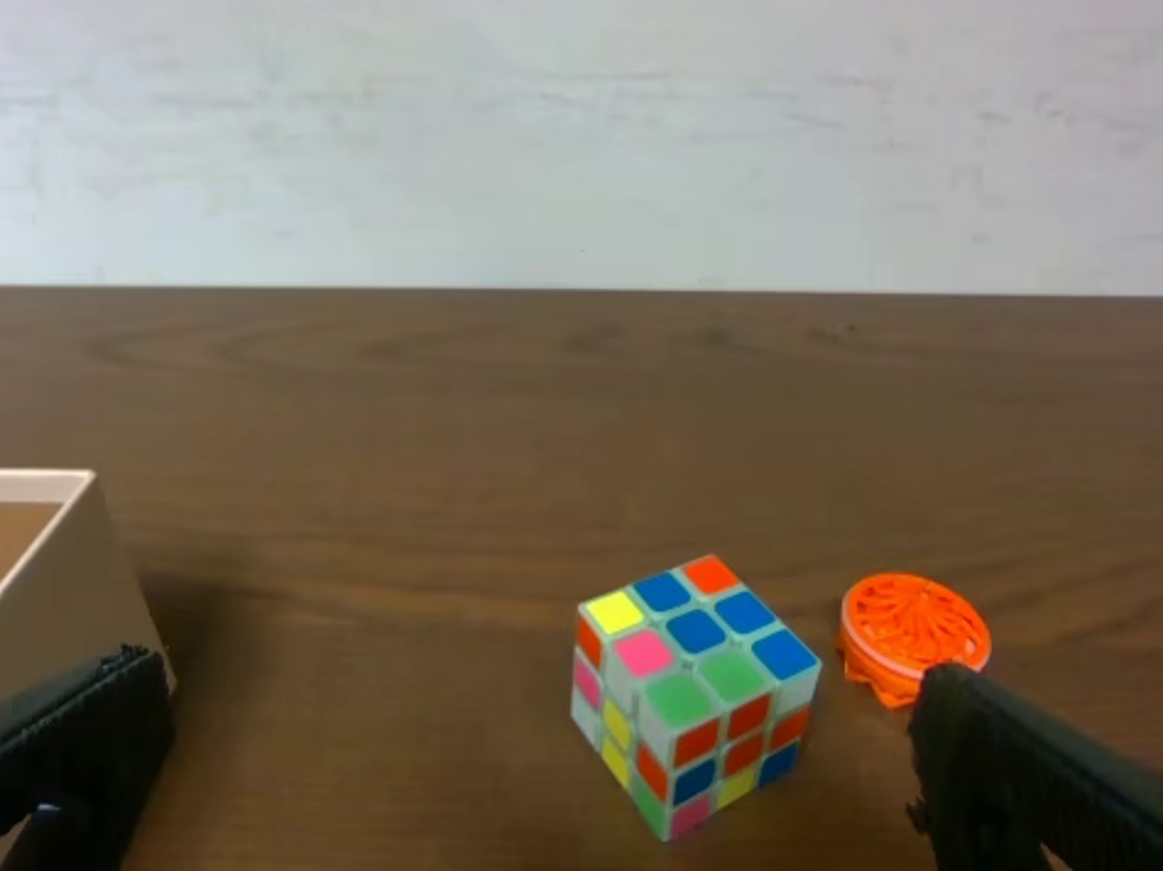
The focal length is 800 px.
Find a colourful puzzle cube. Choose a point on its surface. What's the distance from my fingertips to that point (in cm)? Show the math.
Where the fingertips would meet: at (532, 719), depth ~ 9.5 cm
Colourful puzzle cube: at (696, 674), depth ~ 23.3 cm
Ahead = object depth - fingertip depth = 23.3 - 9.5 = 13.8 cm
Right of the fingertips ~ 4.8 cm
Down from the fingertips ~ 3.8 cm
Total distance = sqrt(ahead**2 + right**2 + down**2) = sqrt(13.8**2 + 4.8**2 + 3.8**2) = 15.1 cm
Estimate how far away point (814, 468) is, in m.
0.411
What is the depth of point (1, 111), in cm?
55.0
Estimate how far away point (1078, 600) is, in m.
0.330
